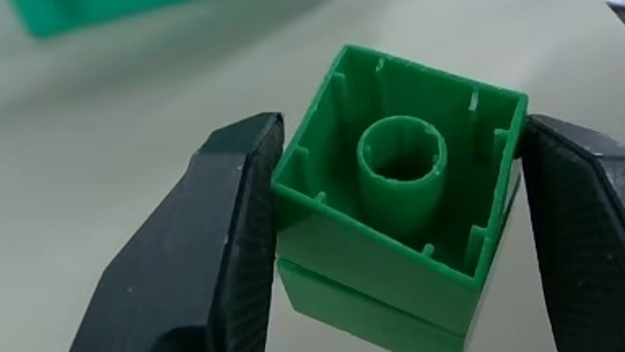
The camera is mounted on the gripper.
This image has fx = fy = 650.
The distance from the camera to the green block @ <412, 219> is 98 mm.
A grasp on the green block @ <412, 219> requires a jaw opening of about 32 mm.
